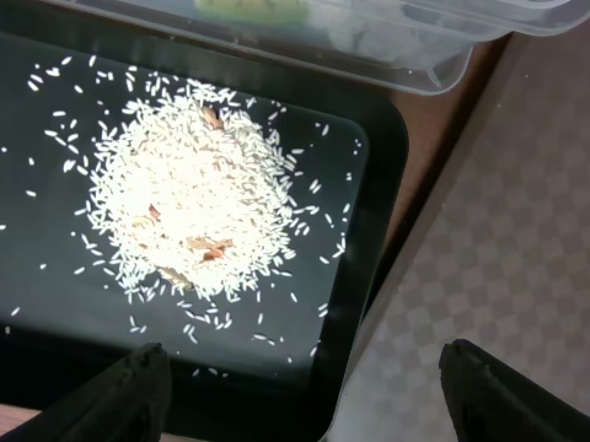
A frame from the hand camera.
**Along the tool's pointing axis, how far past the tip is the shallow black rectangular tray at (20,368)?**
9.0 centimeters

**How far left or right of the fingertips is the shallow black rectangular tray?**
15.7 centimeters to the left

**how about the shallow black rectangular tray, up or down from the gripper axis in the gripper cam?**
down

